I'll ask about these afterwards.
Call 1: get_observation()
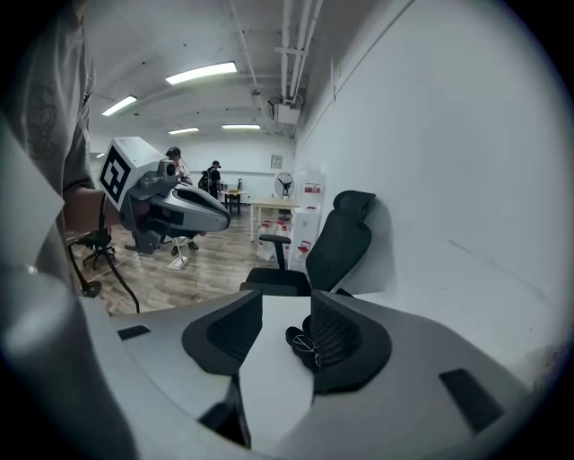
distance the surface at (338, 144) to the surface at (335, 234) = 840mm
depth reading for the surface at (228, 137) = 4268mm
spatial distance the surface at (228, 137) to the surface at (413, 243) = 5831mm
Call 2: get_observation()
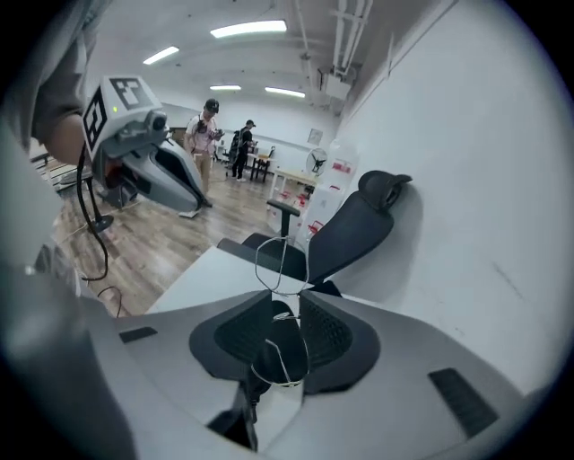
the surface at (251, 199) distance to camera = 2976mm
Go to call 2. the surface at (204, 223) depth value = 1774mm
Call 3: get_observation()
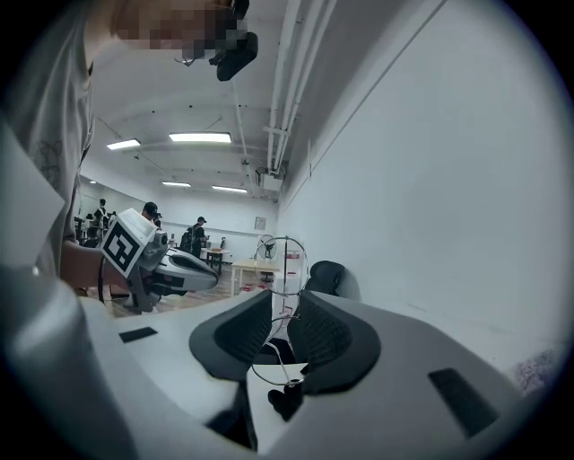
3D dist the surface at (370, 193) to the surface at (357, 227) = 191mm
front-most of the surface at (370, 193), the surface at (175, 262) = The surface at (175, 262)
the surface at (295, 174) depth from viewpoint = 2583mm
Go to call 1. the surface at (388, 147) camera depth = 491mm
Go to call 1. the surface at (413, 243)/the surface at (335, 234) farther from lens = The surface at (335, 234)
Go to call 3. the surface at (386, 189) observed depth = 493mm
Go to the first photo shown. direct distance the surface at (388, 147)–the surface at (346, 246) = 515mm
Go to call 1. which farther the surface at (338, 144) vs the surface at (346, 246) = The surface at (338, 144)
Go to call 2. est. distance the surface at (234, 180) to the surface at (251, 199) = 1442mm
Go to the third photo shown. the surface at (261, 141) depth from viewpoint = 2916mm
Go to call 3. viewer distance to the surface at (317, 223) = 1268mm
